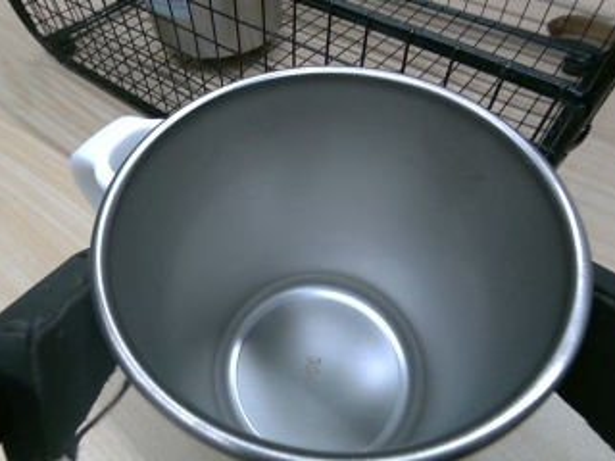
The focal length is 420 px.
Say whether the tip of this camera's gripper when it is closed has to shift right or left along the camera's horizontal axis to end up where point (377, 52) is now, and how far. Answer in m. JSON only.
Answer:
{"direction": "right", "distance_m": 0.045}

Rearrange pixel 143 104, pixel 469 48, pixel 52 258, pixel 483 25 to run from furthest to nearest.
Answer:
pixel 483 25
pixel 143 104
pixel 52 258
pixel 469 48

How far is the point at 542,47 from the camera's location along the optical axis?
0.284 metres

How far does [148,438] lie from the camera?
0.144 metres

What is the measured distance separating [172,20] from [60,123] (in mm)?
92

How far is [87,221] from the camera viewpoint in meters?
0.200

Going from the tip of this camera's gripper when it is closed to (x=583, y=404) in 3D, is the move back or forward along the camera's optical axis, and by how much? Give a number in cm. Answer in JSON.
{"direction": "back", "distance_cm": 4.0}

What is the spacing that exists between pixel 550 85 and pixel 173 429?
0.154m

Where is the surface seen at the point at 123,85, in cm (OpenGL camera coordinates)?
(-11.9, 9.4, -26.3)

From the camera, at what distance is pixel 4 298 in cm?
17.5

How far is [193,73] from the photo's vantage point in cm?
26.9

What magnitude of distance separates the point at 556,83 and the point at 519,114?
6.48 inches

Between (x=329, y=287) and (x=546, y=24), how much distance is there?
29.4cm

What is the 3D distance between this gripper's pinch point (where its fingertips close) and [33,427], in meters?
0.073

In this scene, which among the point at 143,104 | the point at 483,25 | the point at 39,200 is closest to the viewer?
the point at 39,200

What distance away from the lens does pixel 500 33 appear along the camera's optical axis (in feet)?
0.970

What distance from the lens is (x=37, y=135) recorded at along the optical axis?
9.37 inches

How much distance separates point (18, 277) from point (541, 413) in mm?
220

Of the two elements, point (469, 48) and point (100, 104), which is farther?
point (100, 104)

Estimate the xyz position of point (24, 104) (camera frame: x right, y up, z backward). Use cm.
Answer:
(-18.2, 8.1, -25.5)

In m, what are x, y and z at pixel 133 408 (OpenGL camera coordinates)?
(-0.064, -0.066, -0.150)

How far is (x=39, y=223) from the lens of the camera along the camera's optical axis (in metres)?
0.199

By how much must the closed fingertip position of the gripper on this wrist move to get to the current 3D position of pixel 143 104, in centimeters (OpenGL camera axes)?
(-10.0, 8.2, -13.1)

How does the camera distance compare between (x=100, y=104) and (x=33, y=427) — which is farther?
(x=100, y=104)

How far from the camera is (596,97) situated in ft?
0.318

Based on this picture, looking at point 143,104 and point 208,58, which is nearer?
point 143,104

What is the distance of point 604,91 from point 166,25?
0.770 ft
